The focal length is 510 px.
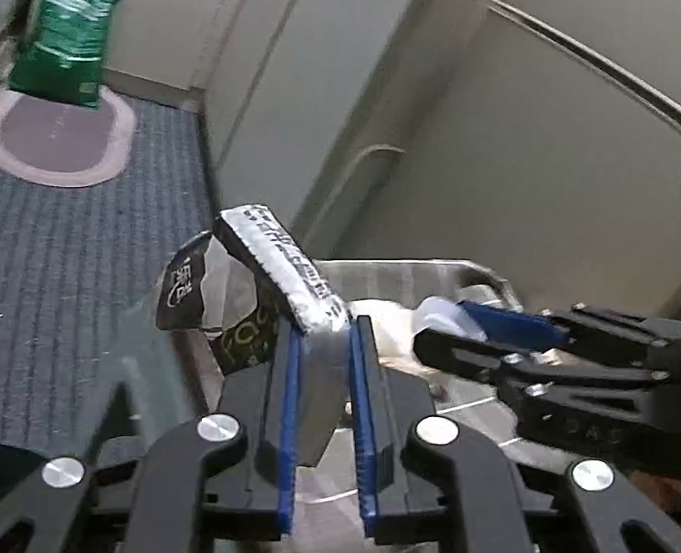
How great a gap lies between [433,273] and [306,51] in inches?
23.57

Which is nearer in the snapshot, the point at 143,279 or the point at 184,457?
the point at 184,457

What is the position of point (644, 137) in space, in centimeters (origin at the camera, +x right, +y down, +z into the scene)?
(25.5, -10.6, 36.1)

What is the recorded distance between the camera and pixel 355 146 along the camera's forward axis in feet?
2.26

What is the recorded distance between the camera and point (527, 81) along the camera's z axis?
1.582 ft

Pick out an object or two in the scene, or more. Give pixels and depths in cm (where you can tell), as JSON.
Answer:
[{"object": "desk", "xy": [413, 269], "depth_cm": 38.4}, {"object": "black tissue pack", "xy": [279, 307], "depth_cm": 12.3}, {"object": "clear cup", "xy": [434, 315]}]

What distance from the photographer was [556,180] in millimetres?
442

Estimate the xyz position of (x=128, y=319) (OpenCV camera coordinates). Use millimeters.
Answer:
(-146, 33, 335)

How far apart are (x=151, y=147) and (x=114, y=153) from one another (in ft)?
0.41

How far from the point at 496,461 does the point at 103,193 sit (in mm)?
1094

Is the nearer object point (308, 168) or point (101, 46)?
point (308, 168)

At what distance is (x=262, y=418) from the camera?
3.46 inches

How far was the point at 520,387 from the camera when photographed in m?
0.18

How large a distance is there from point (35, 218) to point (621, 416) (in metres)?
0.99

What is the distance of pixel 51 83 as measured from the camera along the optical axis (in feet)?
3.66

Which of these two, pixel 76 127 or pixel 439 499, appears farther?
pixel 76 127

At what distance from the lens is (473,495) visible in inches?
2.73

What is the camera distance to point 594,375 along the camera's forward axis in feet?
0.57
